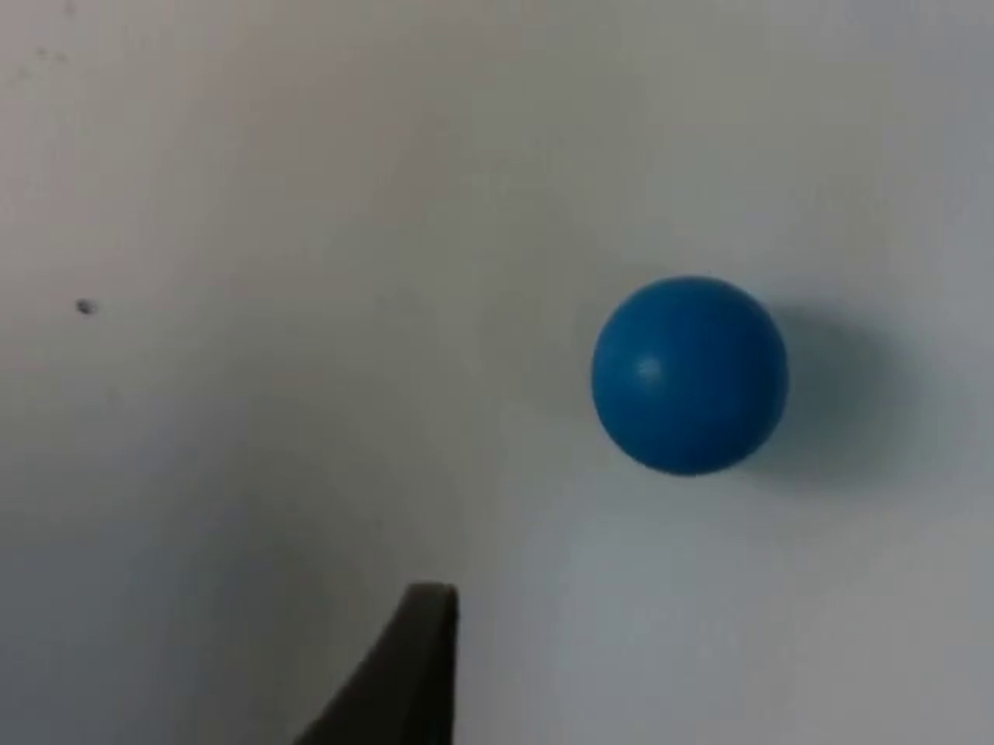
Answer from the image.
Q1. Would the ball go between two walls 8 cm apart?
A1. yes

